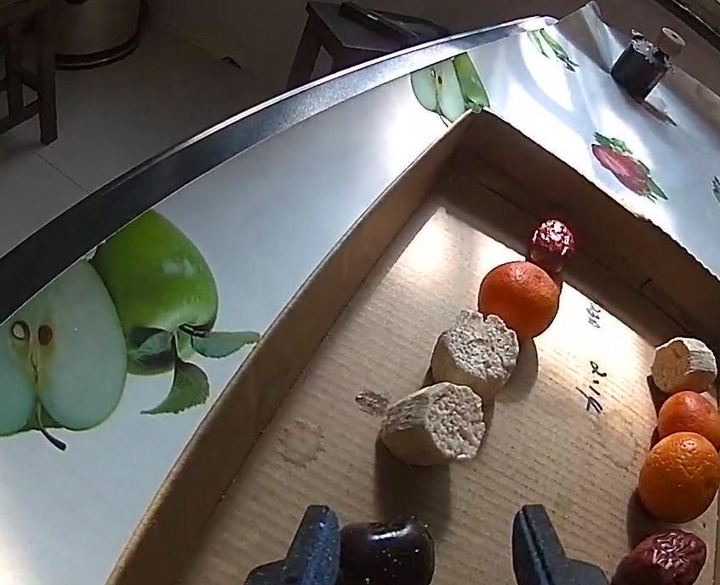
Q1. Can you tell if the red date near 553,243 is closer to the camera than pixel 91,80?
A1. yep

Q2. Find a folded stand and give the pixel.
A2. I don't see the folded stand anywhere in the frame.

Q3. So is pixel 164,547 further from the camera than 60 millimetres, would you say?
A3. yep

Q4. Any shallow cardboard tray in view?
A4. yep

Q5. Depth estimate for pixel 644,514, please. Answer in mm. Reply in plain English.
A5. It's 168 millimetres away.

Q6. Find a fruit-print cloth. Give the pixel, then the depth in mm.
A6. 38,353, 128 millimetres

